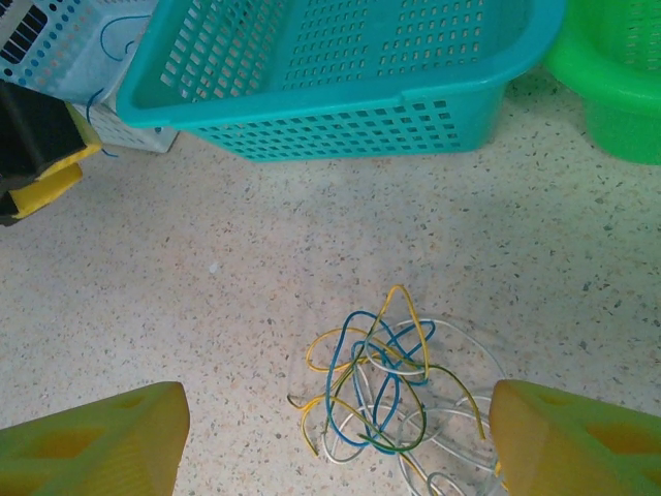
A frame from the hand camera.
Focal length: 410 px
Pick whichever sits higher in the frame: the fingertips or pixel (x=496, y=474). the fingertips
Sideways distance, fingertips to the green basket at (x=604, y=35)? 172 mm to the right
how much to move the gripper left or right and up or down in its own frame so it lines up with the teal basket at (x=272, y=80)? 57 mm to the left and 51 mm up
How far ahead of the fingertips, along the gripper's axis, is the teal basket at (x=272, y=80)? 329 mm
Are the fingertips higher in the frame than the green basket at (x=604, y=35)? no
